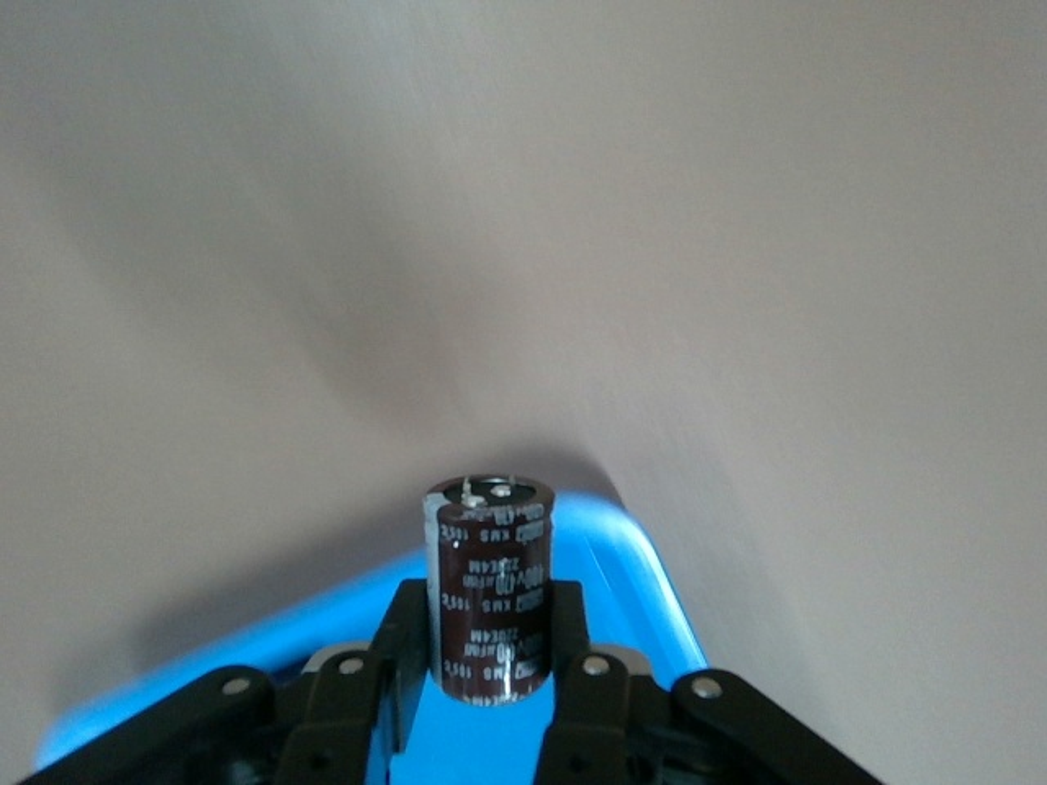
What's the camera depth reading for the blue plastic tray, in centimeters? 25.2 cm
